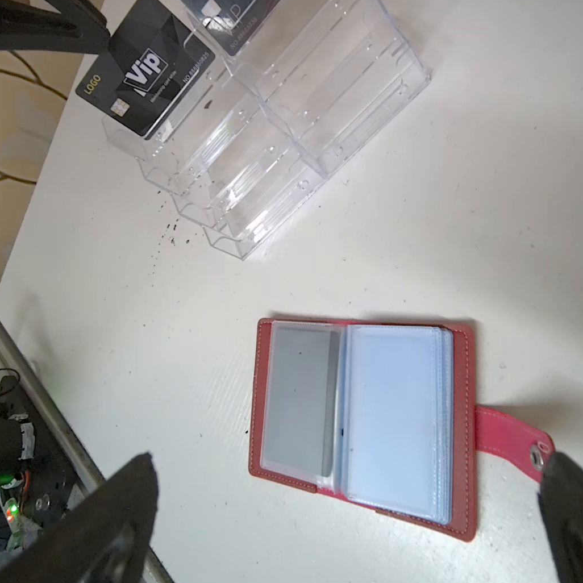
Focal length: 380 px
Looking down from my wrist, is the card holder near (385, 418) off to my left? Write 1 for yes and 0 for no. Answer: 0
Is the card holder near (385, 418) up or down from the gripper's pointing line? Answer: Down
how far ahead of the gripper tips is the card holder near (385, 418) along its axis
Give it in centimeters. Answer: Approx. 10.2 cm
